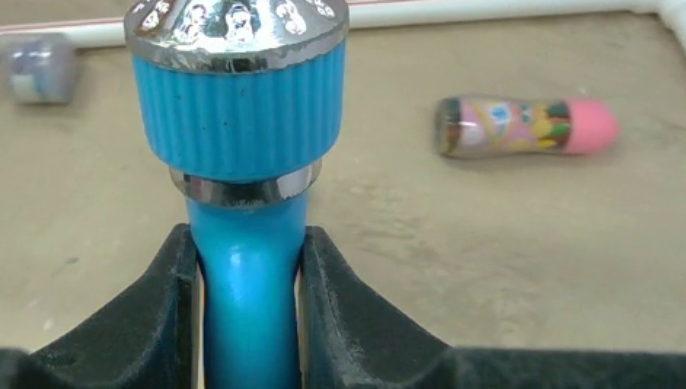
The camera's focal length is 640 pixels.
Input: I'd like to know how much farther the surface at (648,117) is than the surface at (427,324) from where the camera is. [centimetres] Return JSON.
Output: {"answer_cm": 10.2}
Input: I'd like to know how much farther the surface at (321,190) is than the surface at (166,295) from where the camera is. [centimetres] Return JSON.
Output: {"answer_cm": 39.5}
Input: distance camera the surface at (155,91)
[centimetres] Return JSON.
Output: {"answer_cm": 9.8}
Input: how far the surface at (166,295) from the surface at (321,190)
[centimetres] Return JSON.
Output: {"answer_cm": 39.6}
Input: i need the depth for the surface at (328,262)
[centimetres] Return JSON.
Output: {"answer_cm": 11.6}
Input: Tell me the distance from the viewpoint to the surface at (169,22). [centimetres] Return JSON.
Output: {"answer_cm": 9.4}
